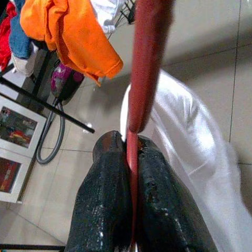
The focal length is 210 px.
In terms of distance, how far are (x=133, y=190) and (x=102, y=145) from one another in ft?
0.077

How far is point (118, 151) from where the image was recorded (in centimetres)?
7.5

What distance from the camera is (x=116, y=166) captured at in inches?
2.65

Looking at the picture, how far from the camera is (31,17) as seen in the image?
51.7 cm

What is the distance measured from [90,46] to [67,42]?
0.209 feet

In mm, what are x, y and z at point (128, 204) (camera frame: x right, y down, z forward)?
(1, 23, 61)

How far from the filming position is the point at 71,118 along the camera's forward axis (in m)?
1.194

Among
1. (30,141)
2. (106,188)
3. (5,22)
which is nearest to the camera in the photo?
(106,188)

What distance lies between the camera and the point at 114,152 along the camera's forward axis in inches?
2.92

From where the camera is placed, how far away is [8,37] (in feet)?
2.585

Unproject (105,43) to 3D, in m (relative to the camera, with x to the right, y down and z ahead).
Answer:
(-0.051, -0.203, 0.512)

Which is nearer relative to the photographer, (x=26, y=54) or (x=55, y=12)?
(x=55, y=12)

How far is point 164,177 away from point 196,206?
13mm

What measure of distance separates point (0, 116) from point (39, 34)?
111.2cm

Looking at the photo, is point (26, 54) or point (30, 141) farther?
point (30, 141)

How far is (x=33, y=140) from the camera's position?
1.578 meters

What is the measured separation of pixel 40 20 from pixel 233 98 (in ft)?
2.563

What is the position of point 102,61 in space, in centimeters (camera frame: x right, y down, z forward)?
(-6.4, -17.0, 55.1)

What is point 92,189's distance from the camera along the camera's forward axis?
6.2 centimetres

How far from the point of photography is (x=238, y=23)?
1014 mm

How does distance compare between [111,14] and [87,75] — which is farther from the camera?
[87,75]

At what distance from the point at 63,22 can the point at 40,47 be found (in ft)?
0.472

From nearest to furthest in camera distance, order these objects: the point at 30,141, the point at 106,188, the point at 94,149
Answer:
1. the point at 106,188
2. the point at 94,149
3. the point at 30,141
